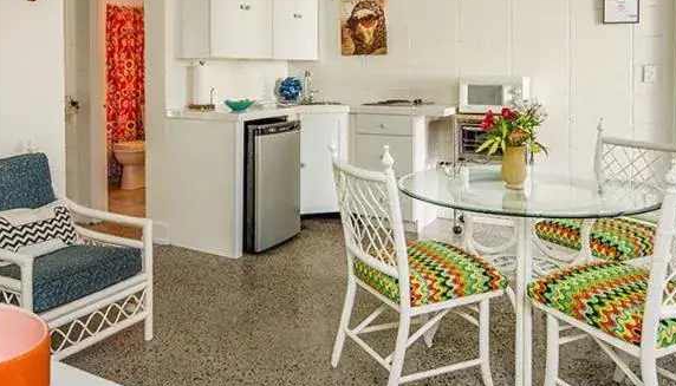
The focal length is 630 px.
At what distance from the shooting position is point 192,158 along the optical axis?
426 cm

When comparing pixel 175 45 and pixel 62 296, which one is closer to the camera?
pixel 62 296

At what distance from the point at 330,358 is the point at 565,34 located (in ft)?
10.5

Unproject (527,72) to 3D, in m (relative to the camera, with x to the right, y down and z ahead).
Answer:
(1.44, -0.93, 4.85)

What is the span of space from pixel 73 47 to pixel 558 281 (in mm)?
4015

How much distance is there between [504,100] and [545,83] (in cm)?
38

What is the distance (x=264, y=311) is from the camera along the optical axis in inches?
129

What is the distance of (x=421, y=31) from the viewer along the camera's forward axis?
5.19 meters

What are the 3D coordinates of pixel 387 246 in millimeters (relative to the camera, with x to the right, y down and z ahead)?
(178, 189, 2407)

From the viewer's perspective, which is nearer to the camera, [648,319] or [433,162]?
[648,319]

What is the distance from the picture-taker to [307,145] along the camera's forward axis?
5.00 m

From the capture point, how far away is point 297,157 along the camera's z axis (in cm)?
456

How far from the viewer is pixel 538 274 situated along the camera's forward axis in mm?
2875

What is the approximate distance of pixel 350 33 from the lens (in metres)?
5.45

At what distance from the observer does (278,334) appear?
3.00 metres

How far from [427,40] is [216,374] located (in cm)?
349

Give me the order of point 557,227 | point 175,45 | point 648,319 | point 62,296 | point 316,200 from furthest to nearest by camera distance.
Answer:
point 316,200 → point 175,45 → point 557,227 → point 62,296 → point 648,319

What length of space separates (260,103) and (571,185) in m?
2.86

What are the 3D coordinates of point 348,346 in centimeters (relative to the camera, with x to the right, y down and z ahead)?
(4, 66, 288)

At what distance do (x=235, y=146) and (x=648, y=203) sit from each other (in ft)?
8.08

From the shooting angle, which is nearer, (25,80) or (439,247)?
(439,247)

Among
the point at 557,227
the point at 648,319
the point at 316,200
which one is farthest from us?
the point at 316,200

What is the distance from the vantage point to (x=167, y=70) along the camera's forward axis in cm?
425
